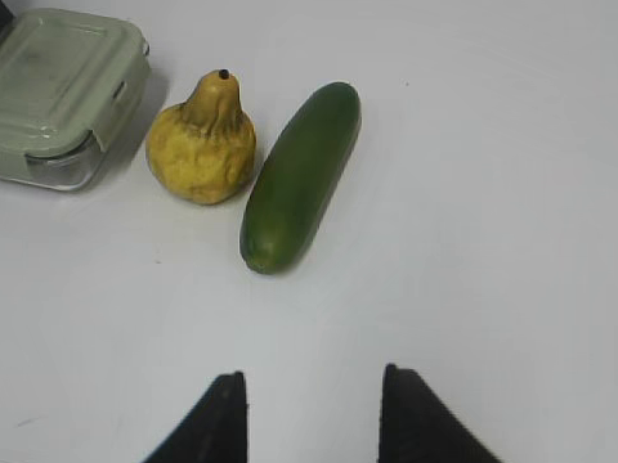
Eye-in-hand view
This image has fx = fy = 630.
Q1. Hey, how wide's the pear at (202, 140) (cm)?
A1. approx. 7.1 centimeters

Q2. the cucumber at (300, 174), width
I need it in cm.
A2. approx. 5.2 centimeters

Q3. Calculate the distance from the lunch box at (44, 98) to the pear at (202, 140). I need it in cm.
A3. approx. 10.6 centimeters

